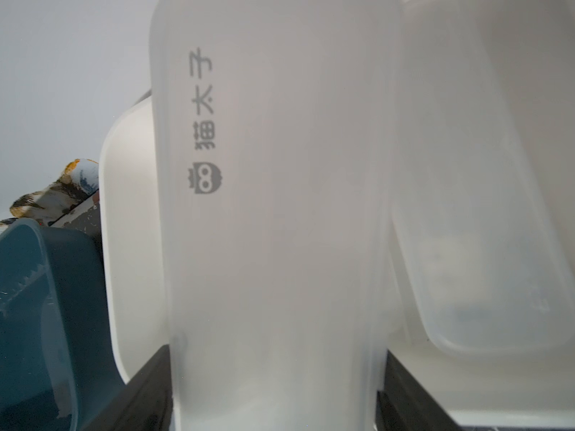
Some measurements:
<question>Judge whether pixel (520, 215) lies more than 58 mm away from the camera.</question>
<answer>yes</answer>
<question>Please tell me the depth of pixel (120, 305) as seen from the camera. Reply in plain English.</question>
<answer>That's 215 mm.</answer>
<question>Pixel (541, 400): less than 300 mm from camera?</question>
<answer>yes</answer>
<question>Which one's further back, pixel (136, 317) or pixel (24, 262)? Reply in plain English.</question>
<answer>I'd go with pixel (24, 262).</answer>
